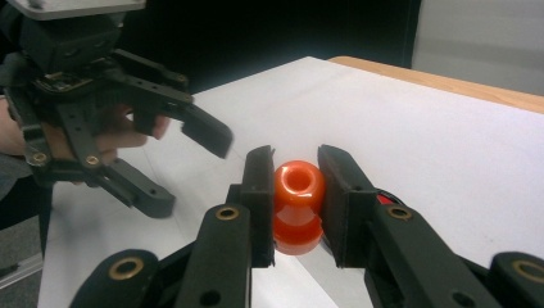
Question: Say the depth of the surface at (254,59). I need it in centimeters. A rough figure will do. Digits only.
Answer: 79

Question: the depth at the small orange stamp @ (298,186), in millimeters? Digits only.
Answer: 92

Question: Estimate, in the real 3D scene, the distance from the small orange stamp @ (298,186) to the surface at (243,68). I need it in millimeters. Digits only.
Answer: 729

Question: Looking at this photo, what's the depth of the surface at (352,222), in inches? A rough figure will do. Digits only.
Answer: 3

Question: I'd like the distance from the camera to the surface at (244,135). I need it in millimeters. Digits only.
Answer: 366

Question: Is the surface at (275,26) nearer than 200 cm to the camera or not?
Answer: yes

